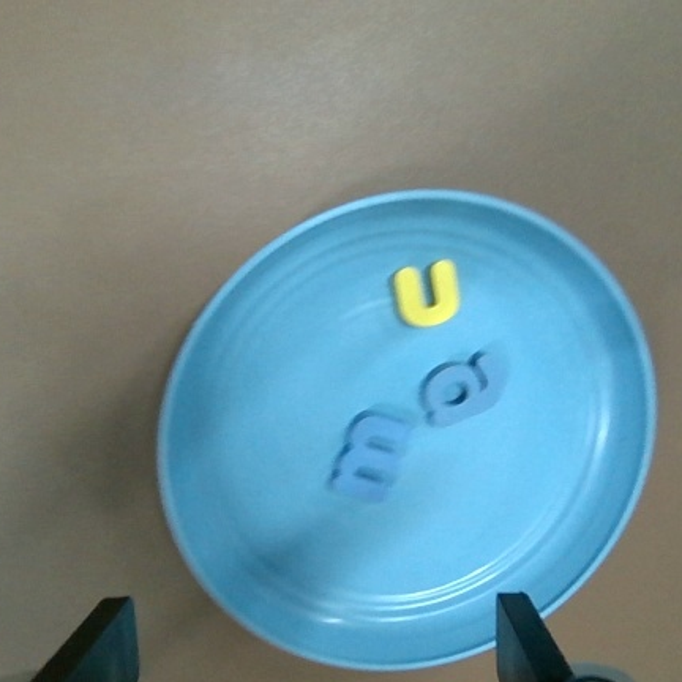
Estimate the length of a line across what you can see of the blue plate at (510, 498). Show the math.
Actual size ≈ 19.4 cm
Edges: (185, 556), (627, 301)
Size in the image = √((627 − 185)² + (556 − 301)²) = 510 px
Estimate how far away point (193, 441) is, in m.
0.23
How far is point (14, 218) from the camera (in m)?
0.21
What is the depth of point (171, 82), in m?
0.21
